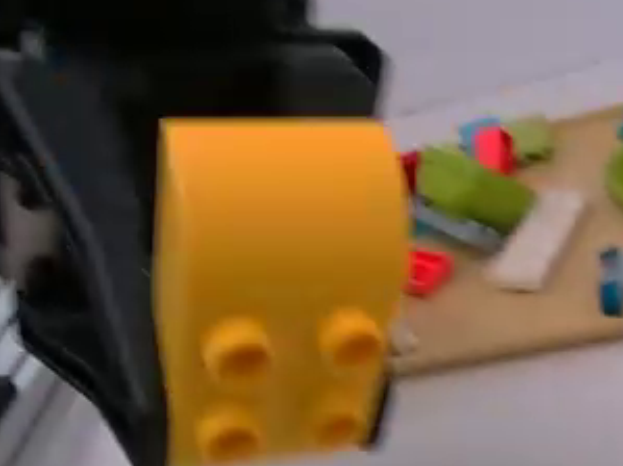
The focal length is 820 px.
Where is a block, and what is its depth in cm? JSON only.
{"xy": [276, 273], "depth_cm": 10.6}
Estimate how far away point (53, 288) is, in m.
0.17
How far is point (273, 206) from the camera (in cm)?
10.5
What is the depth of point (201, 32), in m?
0.18
